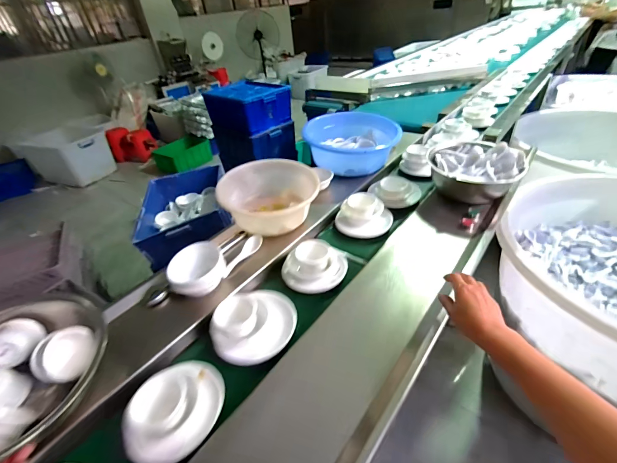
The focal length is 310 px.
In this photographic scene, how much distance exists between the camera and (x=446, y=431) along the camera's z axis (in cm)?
116.9

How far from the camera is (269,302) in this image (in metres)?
0.62

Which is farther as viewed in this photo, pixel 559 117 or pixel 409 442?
pixel 559 117

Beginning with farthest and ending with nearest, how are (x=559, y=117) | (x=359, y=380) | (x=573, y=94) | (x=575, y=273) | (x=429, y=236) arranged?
(x=573, y=94) > (x=559, y=117) > (x=575, y=273) > (x=429, y=236) > (x=359, y=380)

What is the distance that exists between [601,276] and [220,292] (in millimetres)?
1288

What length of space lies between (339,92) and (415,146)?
114.3 centimetres

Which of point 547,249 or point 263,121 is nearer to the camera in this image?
point 547,249

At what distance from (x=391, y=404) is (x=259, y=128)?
1.88m

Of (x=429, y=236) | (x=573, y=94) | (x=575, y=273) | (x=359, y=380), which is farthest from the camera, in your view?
(x=573, y=94)

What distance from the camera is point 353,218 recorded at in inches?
33.24

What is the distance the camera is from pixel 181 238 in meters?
1.44

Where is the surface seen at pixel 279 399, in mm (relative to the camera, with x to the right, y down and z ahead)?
(-50, 285, 519)

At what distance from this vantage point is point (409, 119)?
192.0cm

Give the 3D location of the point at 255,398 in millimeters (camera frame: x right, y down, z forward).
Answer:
(-86, 271, 497)

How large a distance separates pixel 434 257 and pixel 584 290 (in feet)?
2.61

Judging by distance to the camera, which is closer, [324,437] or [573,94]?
[324,437]

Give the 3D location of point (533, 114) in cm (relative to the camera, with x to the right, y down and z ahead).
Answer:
(134.4, -69.7, 182.0)

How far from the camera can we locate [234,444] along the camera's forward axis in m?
0.46

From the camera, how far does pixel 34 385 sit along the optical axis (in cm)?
54.4

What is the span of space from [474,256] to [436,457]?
905 millimetres

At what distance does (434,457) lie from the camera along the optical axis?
1119 mm

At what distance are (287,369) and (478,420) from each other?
105.3 cm

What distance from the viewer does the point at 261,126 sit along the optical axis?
79.15 inches
